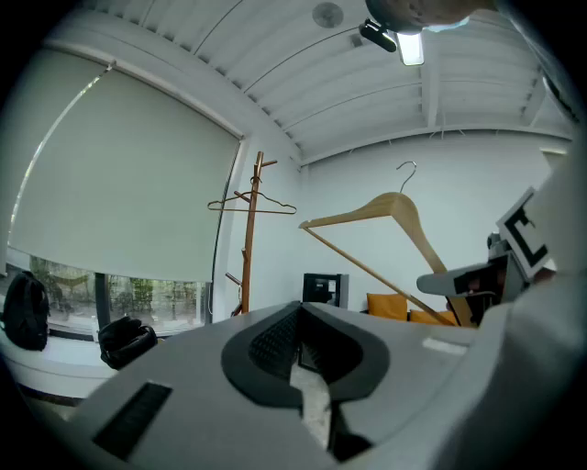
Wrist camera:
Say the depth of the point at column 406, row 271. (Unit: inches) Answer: It's roughly 45.6 in from the lens.
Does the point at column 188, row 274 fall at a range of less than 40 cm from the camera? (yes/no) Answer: No.
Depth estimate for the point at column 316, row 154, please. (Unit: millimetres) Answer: 1958 mm from the camera.
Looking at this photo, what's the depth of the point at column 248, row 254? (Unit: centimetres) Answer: Around 58.8 cm.
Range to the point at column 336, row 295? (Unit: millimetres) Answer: Maybe 1165 mm.
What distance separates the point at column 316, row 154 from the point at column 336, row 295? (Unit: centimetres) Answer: Best guess: 195.7 cm.
